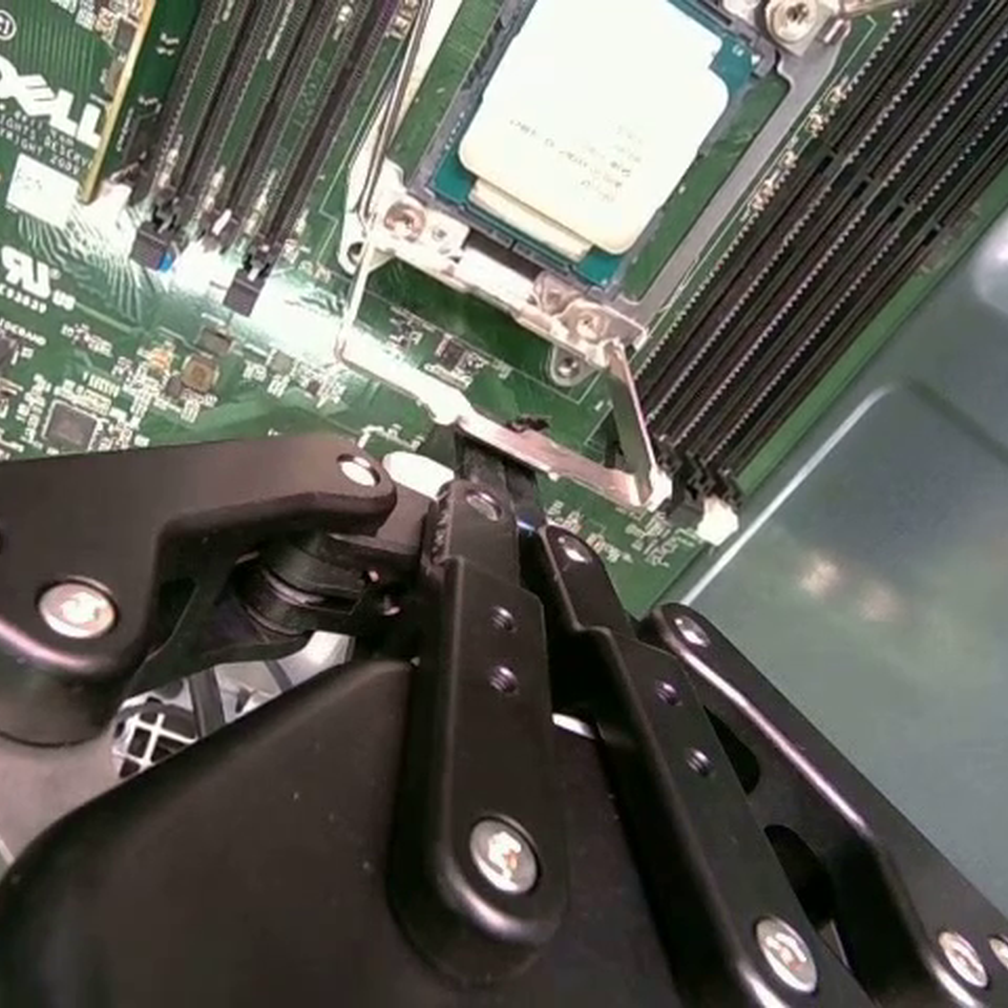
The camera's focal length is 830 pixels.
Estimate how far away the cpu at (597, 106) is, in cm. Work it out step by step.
Physical span ≈ 4.3 cm
Opposite edges: (506, 50), (690, 163)
Span in the image = √((690 - 506)² + (163 - 50)²) = 216 px
Distance = focal length · physical span / span in the image = 830 · 4.3 / 216 = 16.5 cm
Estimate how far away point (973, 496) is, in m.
0.160
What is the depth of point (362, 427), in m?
0.208
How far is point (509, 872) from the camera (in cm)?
6.2
